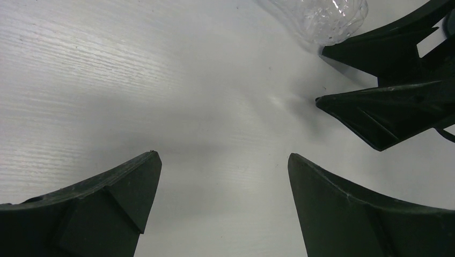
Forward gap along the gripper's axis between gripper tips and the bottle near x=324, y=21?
19 centimeters
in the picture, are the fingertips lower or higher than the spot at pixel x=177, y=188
Higher
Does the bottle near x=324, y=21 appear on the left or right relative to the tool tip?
Right
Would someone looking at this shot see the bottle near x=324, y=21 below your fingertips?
No
